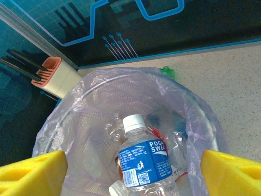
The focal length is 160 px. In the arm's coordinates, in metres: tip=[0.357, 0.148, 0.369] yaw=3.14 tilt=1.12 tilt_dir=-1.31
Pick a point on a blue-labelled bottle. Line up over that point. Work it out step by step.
Blue-labelled bottle: at (142, 161)
Going straight down, the gripper lands at: (209, 193)
Offset right in the image ≈ -0.036 m
Offset up in the image ≈ 0.020 m
Image right, in the arm's axes = (cos(yaw), sin(yaw)) = (cos(3.14), sin(3.14)) = (-1.000, 0.002)
Image up, in the arm's axes = (-sin(yaw), cos(yaw)) = (-0.002, -1.000)
Move = offset right × image right + offset up × image up = -0.036 × (-1.000, 0.002) + 0.020 × (-0.002, -1.000) = (0.036, -0.020) m
Goal = tip + move = (0.357, 0.148) + (0.036, -0.020) = (0.393, 0.128) m
Distance to move = √(0.036² + (-0.020)²) = 0.041 m
Lined up before the move (within 0.02 m)? 0.041 ≥ 0.02, so no
